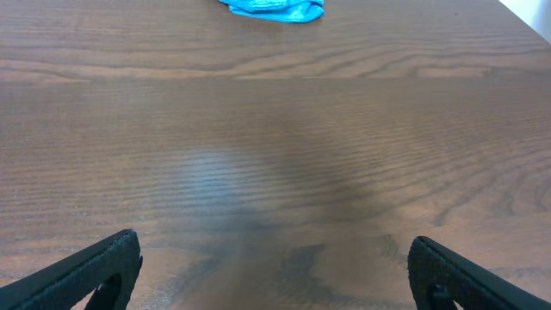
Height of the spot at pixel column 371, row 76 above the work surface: 0.0 inches
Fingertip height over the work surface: 4.1 inches
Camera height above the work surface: 8.0 inches
